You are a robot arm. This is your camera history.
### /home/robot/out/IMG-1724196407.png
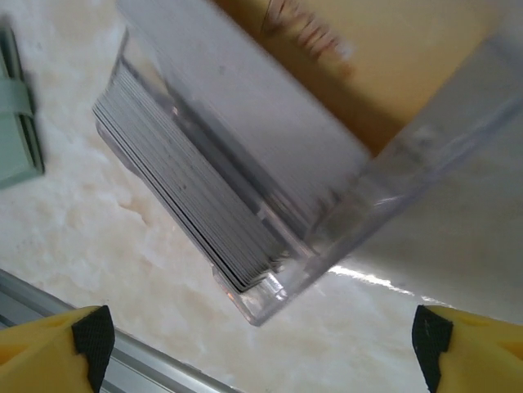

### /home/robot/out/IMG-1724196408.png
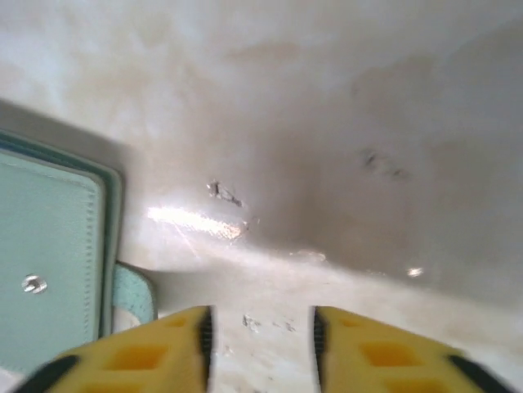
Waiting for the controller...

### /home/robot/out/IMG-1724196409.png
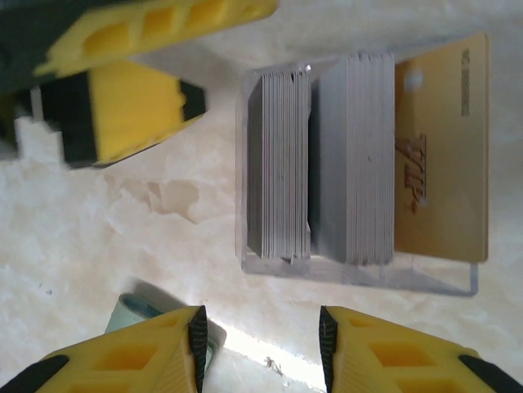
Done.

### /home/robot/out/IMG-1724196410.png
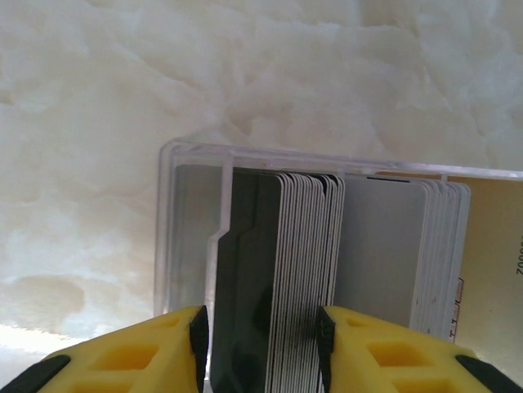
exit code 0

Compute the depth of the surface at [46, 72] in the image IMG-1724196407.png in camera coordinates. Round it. About 8 in.
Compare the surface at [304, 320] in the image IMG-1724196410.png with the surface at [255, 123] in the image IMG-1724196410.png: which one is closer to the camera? The surface at [304, 320] in the image IMG-1724196410.png.
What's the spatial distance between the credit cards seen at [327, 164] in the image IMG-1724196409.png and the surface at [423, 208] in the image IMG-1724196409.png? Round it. About 2 in.
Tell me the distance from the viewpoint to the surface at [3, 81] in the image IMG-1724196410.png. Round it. About 4 in.
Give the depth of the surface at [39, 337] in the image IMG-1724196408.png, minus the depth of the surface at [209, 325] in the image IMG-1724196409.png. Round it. -3 in.
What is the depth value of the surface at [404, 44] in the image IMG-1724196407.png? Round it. About 5 in.
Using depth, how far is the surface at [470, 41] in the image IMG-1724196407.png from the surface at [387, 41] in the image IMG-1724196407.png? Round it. About 1 in.
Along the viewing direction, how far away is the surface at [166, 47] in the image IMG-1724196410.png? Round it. About 5 in.
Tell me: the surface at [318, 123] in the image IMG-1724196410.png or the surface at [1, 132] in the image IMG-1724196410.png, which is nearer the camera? The surface at [1, 132] in the image IMG-1724196410.png.
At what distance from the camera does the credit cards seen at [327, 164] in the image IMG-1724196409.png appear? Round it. About 6 in.
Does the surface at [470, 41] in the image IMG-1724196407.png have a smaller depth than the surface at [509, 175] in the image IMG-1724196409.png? Yes.
